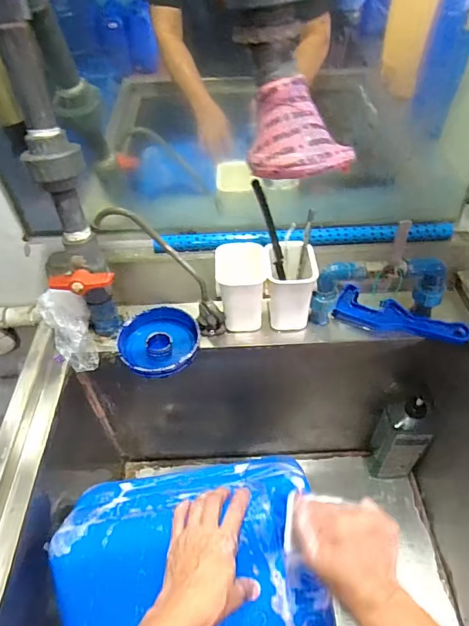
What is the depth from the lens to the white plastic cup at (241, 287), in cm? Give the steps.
Edge pixels: (240, 242), (240, 332)
True span across the view ≈ 13.7 cm
Span in the image = 332 - 242 = 90 px
Focal length ≈ 430 px
Distance from the camera = focal length * true span / span in the image = 430 * 13.7 / 90 = 65.5 cm
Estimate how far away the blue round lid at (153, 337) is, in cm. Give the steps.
Edge pixels: (116, 341), (199, 341)
True span across the view ≈ 12.7 cm
Span in the image = 199 - 116 = 83 px
Distance from the camera = focal length * true span / span in the image = 430 * 12.7 / 83 = 65.8 cm
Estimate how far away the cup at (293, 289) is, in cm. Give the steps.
Edge pixels: (290, 240), (295, 331)
True span across the view ≈ 14.1 cm
Span in the image = sqrt((295 - 290)^2 + (331 - 240)^2) = 91 px
Distance from the camera = focal length * true span / span in the image = 430 * 14.1 / 91 = 66.6 cm
